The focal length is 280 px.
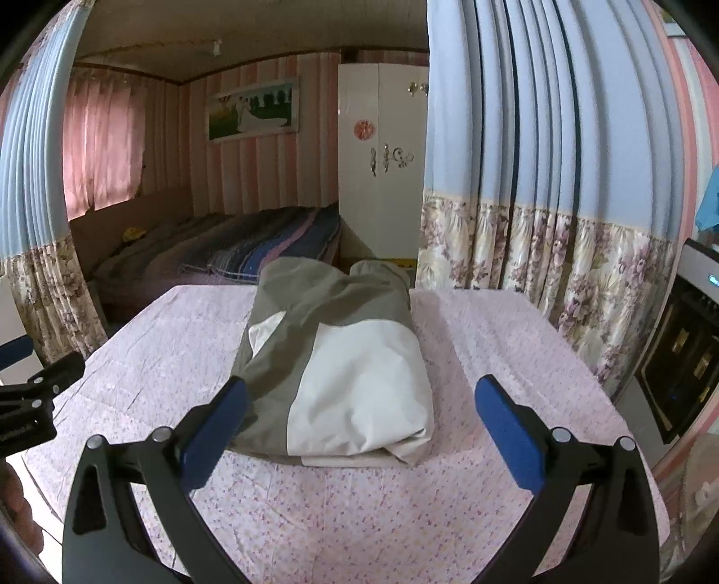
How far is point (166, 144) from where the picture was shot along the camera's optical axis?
2513 millimetres

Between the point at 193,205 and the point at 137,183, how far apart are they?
108.3 centimetres

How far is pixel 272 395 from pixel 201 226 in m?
2.908

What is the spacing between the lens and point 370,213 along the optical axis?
267.7 cm

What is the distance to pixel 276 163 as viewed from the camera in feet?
9.808

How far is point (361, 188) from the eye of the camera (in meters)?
2.574

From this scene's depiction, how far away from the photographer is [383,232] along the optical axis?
2758 millimetres

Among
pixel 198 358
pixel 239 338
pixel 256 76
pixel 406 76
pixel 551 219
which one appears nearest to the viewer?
pixel 198 358

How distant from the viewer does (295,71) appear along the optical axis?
243.3cm

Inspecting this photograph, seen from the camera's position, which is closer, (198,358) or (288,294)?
(288,294)

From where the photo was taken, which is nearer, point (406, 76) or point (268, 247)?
point (268, 247)

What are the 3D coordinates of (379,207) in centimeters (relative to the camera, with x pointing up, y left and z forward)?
(87.1, -17.9, 264.6)

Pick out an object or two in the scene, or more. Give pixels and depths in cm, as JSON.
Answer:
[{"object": "table", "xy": [404, 516], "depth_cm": 20.7}]

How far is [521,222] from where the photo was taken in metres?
0.606

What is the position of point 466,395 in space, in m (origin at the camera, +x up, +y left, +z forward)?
(-0.143, -0.151, 0.358)

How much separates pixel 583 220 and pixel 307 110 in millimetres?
3161

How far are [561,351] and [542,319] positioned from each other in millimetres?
126

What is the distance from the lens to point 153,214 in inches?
96.88
